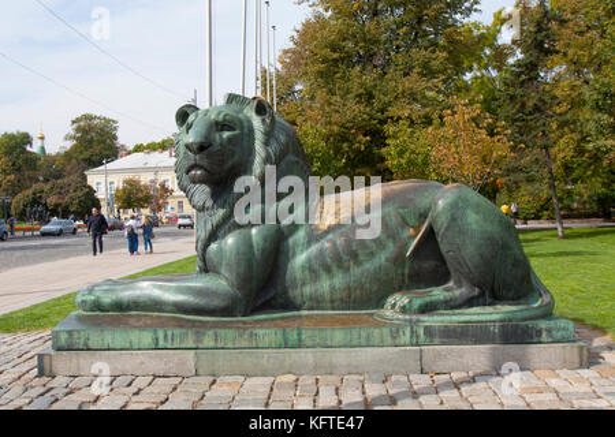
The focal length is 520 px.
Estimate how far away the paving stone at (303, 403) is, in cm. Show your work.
Edges: (293, 403), (314, 403)
Actual span: about 13.6 cm
Span in the image = 314 - 293 = 21 px
Distance from the camera = focal length * actual span / span in the image = 520 * 13.6 / 21 = 336.8 cm
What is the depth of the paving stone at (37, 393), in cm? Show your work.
Edges: (22, 396), (48, 389)
Actual span: about 20.0 cm
Span in the image = sqrt((48 - 22)^2 + (396 - 389)^2) = 27 px
Distance from the camera = focal length * actual span / span in the image = 520 * 20.0 / 27 = 385.2 cm
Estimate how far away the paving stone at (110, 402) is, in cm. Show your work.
Edges: (97, 402), (127, 402)
Actual span: about 20.8 cm
Span in the image = 127 - 97 = 30 px
Distance from the camera = focal length * actual span / span in the image = 520 * 20.8 / 30 = 360.5 cm
